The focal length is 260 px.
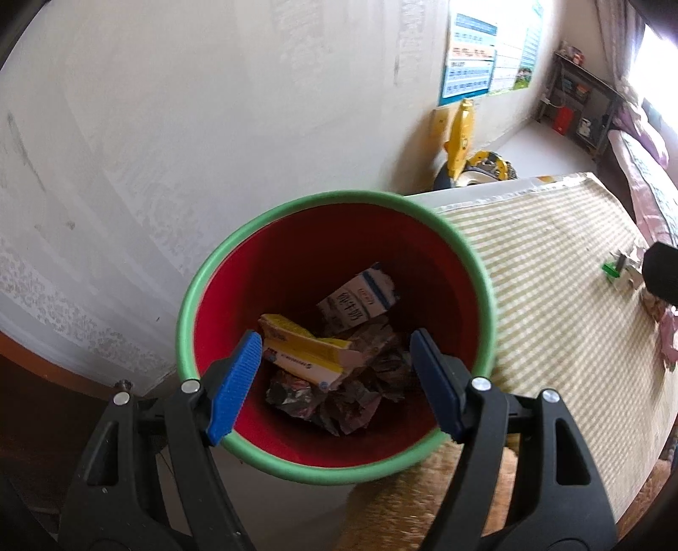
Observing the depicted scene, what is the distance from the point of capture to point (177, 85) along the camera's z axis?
7.85 inches

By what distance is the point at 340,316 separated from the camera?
0.335m

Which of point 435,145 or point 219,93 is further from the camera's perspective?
point 435,145

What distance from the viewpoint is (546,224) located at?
255 mm

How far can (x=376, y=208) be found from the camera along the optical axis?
239 millimetres

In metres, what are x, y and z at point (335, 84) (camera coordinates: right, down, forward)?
(-0.003, -0.292, 0.345)

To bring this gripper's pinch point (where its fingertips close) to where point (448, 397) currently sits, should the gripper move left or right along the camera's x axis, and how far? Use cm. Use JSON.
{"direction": "right", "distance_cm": 3.6}

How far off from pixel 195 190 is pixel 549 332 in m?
0.456

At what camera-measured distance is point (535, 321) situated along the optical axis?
0.191 m

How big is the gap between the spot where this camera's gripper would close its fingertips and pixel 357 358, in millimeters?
130

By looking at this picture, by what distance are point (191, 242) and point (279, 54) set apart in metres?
0.307

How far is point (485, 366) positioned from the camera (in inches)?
5.69

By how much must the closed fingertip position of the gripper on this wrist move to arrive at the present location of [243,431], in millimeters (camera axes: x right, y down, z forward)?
(-64, 78, 13)

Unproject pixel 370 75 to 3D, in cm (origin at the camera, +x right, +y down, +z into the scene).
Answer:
(6.0, -34.0, 37.1)

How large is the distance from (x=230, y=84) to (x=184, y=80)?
0.062 m

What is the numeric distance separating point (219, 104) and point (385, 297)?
0.311m

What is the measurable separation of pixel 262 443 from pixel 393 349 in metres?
0.228

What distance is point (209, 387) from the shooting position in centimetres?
7.3

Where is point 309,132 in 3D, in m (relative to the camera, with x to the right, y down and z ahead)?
(-0.045, -0.219, 0.385)

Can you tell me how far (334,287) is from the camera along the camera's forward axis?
1.081ft

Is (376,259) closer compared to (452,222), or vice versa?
(452,222)

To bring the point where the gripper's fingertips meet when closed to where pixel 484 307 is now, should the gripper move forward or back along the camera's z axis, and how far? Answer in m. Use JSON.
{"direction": "forward", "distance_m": 0.037}

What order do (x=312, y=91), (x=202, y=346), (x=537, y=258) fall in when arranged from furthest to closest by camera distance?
1. (x=312, y=91)
2. (x=537, y=258)
3. (x=202, y=346)

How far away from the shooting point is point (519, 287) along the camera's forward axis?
0.210m

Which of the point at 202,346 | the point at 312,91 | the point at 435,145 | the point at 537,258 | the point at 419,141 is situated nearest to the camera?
the point at 202,346

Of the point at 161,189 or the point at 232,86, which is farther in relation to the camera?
the point at 161,189

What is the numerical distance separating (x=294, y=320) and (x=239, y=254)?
154 millimetres
